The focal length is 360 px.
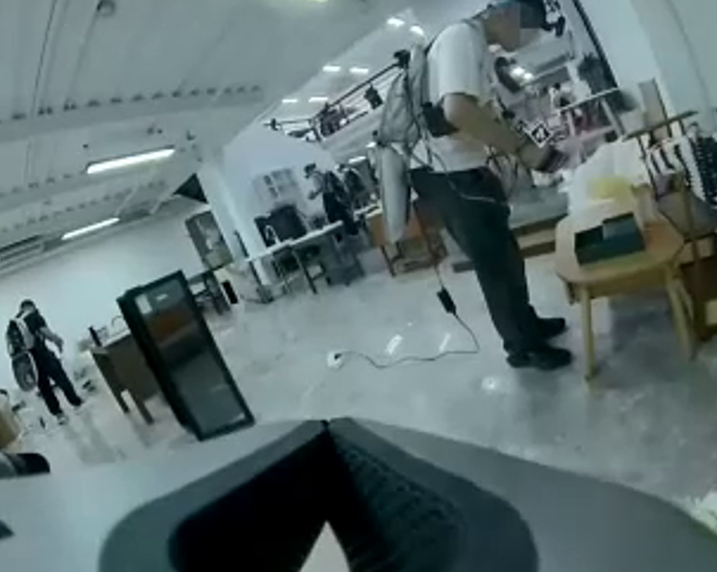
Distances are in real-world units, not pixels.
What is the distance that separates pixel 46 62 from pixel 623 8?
3989 millimetres

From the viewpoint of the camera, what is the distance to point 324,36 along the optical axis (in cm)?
344.5

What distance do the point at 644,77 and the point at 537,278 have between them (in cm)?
165.3

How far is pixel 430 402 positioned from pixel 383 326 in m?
1.178

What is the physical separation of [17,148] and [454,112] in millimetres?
4109

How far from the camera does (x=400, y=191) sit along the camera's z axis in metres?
1.488

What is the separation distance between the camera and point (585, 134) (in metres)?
2.891

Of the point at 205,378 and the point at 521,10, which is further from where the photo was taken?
the point at 205,378

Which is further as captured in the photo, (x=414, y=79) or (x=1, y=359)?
(x=1, y=359)

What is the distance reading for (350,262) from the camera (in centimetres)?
476.7

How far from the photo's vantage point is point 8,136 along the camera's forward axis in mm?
2108

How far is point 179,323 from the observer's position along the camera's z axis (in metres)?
1.963

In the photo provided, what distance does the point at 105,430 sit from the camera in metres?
2.859

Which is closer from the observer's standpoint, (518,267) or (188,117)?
(518,267)

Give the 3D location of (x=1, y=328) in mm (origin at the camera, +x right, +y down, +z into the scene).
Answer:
(-5029, 757, 3734)

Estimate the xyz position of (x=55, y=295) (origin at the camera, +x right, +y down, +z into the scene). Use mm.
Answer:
(-4255, 235, 4103)

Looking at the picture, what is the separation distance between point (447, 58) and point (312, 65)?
133.82 inches

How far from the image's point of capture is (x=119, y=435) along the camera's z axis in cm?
264.3

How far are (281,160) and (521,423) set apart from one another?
4.305 metres

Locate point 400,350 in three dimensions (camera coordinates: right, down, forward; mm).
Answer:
(274, 424, 2362)

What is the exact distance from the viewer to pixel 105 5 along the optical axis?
1.598 metres

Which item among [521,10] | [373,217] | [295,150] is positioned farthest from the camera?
[295,150]

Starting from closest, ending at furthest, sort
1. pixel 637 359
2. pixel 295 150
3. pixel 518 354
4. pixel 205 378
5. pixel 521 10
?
pixel 521 10 → pixel 637 359 → pixel 518 354 → pixel 205 378 → pixel 295 150
